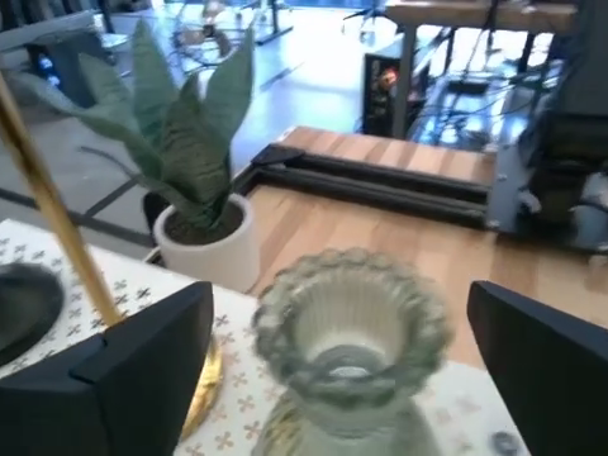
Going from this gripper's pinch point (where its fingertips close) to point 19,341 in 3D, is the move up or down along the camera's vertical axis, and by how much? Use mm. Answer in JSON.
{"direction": "down", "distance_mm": 32}

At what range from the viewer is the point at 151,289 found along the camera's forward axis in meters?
0.216

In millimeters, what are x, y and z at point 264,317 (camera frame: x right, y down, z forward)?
(-9, 19, 88)

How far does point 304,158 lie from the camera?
614 millimetres

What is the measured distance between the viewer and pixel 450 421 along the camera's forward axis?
154mm

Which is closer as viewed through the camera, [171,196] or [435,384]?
[435,384]

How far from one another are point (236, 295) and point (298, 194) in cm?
37.5

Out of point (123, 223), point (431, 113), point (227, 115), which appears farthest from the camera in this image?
point (431, 113)

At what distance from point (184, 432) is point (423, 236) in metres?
0.393

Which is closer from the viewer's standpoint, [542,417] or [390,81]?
[542,417]

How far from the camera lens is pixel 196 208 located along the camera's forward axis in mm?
363

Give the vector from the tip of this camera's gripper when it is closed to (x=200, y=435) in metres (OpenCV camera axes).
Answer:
(-0.050, 0.059, 0.047)

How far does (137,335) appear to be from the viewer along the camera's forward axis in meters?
0.074

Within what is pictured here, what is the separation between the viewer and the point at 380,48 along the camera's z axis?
2375mm

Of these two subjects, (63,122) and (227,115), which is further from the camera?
(63,122)

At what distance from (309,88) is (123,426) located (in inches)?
135.04

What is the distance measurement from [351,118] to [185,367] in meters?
2.859

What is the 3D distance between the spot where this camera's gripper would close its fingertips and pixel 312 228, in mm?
404

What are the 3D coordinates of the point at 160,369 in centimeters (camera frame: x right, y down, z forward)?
(-2.7, 2.7, 7.7)

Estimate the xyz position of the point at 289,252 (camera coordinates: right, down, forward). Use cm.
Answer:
(-1.7, 2.9, 47.8)

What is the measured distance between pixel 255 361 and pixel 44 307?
110mm

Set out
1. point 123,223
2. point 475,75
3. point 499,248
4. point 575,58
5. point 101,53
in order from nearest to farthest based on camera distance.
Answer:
point 575,58 → point 499,248 → point 123,223 → point 475,75 → point 101,53

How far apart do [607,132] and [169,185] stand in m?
0.396

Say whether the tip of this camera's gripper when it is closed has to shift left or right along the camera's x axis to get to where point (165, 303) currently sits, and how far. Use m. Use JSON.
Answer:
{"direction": "left", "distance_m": 0.041}

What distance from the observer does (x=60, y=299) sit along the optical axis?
20.9 cm

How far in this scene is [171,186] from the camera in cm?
33.9

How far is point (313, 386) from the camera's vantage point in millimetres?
76
